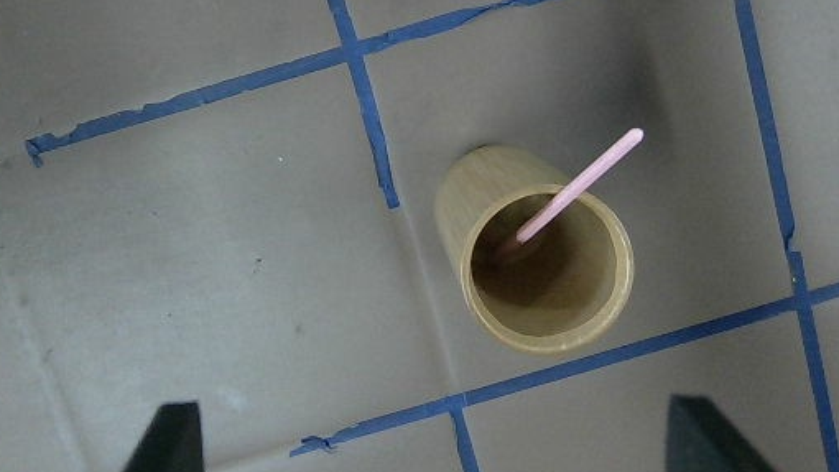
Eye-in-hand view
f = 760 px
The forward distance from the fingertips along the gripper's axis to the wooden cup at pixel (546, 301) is 9.5 inches.
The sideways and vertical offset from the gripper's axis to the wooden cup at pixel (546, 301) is 3.1 inches right and 2.0 inches down.
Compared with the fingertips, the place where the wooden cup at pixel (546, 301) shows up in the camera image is higher.
